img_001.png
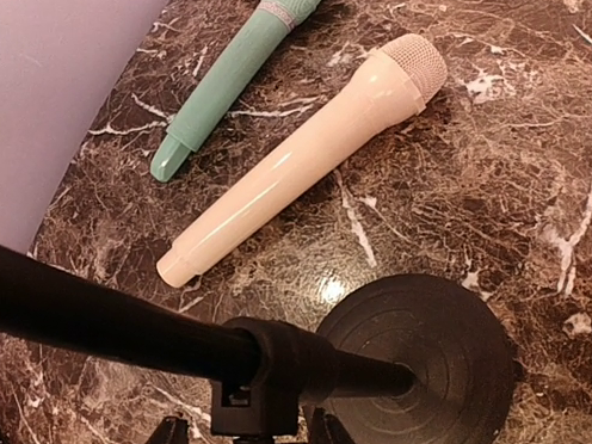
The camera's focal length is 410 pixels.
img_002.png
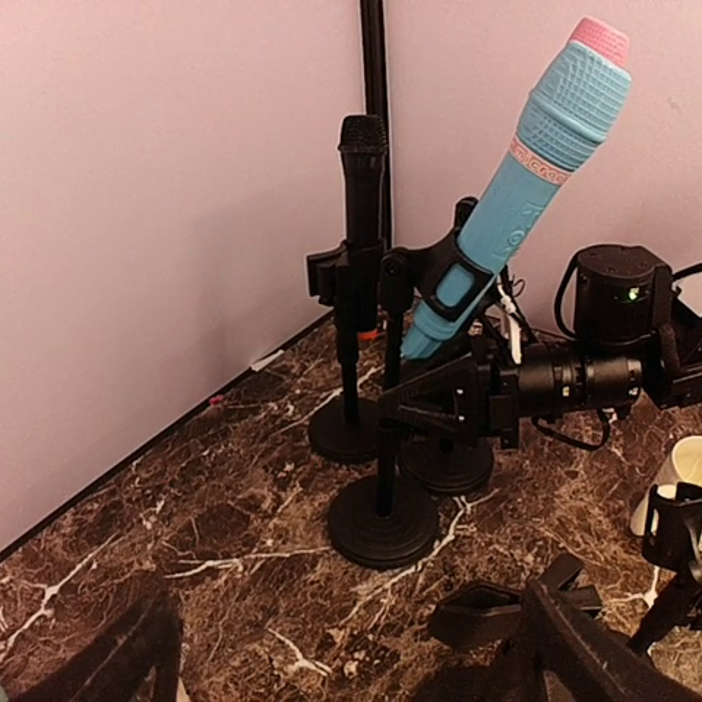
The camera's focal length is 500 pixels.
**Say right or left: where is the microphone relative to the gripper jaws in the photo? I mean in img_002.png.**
Right.

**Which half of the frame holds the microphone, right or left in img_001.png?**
Right.

